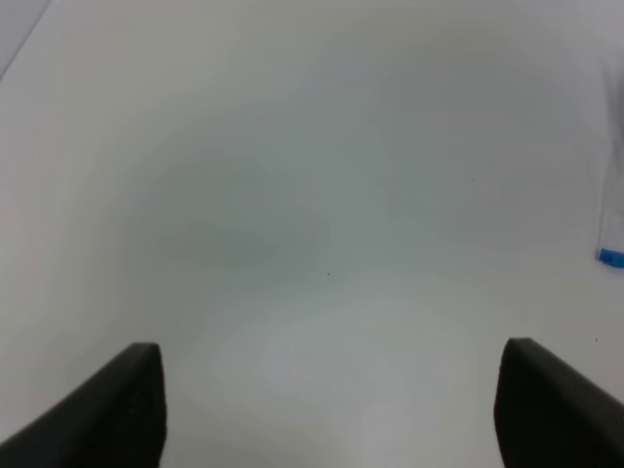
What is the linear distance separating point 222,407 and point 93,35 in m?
0.323

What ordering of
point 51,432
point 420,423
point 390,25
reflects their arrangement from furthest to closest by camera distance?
point 390,25, point 420,423, point 51,432

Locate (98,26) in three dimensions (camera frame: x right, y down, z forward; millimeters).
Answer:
(-173, -165, 487)

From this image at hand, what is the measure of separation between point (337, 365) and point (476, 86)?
236 mm

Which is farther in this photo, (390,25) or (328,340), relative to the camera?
(390,25)

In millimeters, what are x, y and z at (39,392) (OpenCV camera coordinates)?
(-151, 90, 332)

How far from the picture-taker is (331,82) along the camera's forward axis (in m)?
0.446

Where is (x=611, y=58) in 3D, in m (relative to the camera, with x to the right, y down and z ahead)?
(0.229, -0.131, 0.456)

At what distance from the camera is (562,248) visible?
37.4 cm

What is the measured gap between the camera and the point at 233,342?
1.138 feet

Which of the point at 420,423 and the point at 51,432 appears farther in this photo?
the point at 420,423

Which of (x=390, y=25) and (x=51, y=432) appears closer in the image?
(x=51, y=432)

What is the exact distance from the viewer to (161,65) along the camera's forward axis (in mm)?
458

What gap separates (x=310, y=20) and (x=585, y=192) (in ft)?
0.814

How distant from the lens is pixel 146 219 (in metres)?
0.388

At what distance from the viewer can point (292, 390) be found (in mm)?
331

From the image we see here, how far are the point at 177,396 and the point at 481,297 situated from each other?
18.6 centimetres

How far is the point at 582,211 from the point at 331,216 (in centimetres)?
16.3

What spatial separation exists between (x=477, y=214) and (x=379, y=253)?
7.0 cm

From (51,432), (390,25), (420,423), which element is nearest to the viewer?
(51,432)

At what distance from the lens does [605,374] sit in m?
0.332

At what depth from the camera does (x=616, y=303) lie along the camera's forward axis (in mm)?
355

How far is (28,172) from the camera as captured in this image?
415 millimetres
